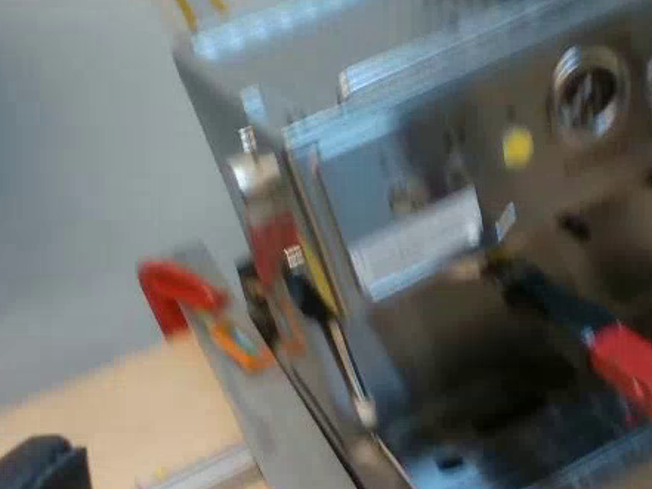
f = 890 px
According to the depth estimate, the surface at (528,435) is 56.4 cm from the camera.
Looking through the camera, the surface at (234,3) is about 112.0 cm away.
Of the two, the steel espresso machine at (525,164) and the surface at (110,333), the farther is the surface at (110,333).
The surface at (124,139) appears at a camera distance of 113.0 cm.
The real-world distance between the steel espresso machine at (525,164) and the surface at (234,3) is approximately 75.8 cm.
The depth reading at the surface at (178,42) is 60.4 cm.
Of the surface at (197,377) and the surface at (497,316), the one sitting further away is the surface at (197,377).
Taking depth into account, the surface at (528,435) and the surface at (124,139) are 72.5 cm apart.
